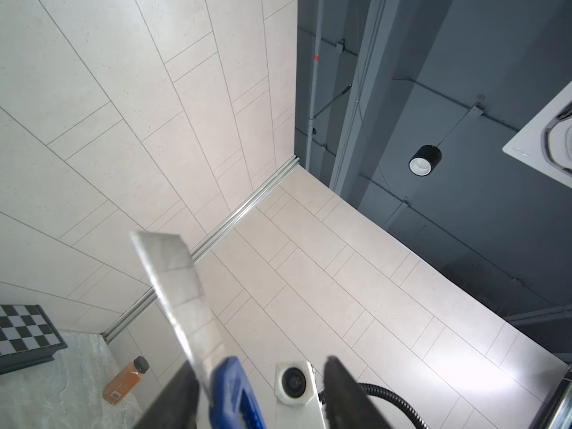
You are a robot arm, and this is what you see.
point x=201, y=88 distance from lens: 55 cm
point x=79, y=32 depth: 35 cm
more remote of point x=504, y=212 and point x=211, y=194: Point x=504, y=212
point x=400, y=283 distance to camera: 84 cm
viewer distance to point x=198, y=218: 81 cm
